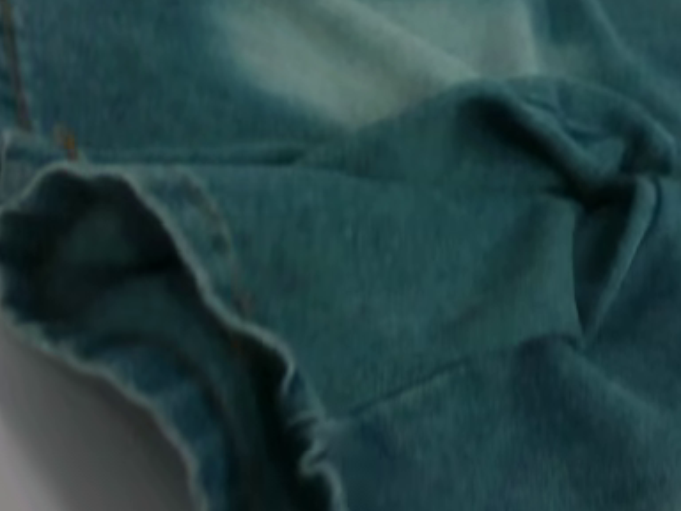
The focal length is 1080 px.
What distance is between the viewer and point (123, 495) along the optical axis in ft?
0.693

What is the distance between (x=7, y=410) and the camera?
20.9cm

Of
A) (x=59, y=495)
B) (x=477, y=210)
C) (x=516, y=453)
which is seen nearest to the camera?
(x=59, y=495)

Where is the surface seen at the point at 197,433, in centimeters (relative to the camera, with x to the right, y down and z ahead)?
(-2.7, 3.4, 20.7)

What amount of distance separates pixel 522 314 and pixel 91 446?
0.117 metres

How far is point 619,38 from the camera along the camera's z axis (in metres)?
0.441

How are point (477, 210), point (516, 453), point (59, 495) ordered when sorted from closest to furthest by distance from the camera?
1. point (59, 495)
2. point (516, 453)
3. point (477, 210)

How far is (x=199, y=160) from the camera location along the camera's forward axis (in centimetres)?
27.2

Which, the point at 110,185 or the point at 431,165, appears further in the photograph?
the point at 431,165

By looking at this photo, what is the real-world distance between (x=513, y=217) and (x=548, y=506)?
0.089 m

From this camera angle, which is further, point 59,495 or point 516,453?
point 516,453

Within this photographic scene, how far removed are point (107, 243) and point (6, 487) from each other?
0.178 feet

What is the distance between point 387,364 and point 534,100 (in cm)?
10.8

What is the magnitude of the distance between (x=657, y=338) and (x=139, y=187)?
16.0 cm

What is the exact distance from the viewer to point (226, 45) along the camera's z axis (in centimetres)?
31.3

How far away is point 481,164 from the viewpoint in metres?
0.315

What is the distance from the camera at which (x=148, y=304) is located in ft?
0.733

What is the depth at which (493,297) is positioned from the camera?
11.10 inches

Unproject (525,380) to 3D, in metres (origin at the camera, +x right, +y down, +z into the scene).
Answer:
(0.046, 0.031, 0.270)

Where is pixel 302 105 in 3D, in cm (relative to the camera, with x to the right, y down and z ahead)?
(-1.1, -4.4, 31.3)

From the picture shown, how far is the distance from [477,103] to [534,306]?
6.2 centimetres

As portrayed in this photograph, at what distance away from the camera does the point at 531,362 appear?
0.273 meters

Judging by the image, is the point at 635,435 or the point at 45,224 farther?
the point at 635,435
